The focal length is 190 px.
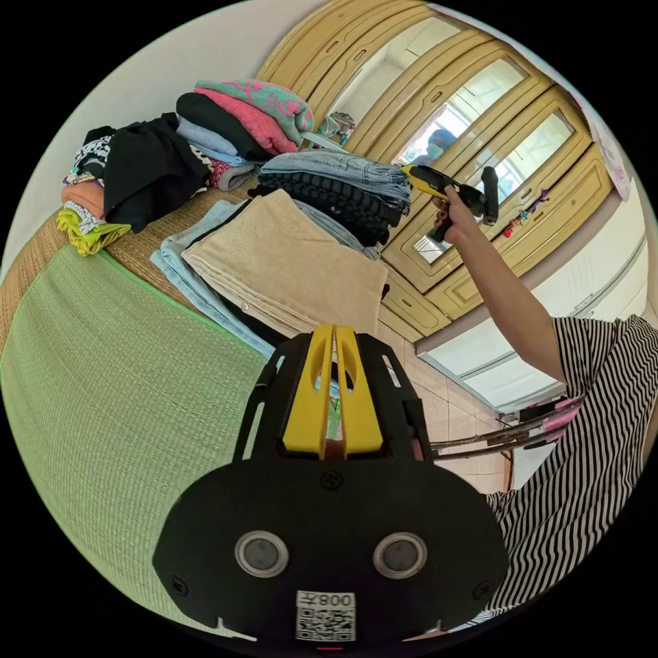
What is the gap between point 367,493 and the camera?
44 millimetres

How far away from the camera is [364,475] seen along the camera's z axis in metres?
0.048

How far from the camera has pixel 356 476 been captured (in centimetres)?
4.8

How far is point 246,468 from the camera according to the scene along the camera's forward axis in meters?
0.049

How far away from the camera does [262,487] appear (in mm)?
44

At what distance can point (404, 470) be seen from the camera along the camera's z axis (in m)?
0.049

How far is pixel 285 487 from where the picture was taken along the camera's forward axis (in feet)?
0.148

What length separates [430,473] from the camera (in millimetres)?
47

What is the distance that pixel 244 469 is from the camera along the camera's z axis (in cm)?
4.8
